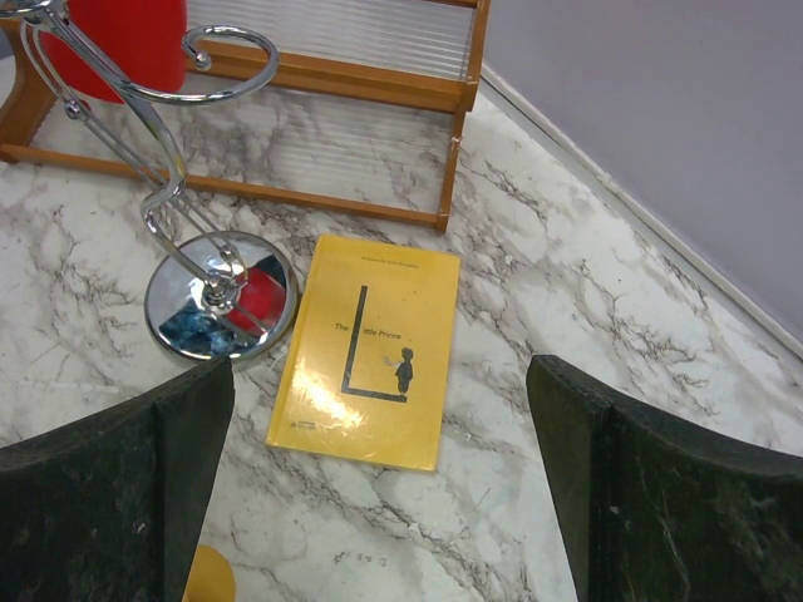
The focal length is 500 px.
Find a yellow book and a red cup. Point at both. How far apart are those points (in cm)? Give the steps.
Yellow book: pixel (360, 395), depth ≈ 44.4 cm
Red cup: pixel (141, 31), depth ≈ 30.5 cm
Difference in the image plane ≈ 28.2 cm
Depth difference = 44.4 - 30.5 = 13.9 cm
Straight-line distance = √(difference in the image plane² + depth difference²) = √(28.2² + 13.9²) = 31.4 cm
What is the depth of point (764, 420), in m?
0.47
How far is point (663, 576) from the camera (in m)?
0.08
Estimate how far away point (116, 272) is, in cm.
49.4
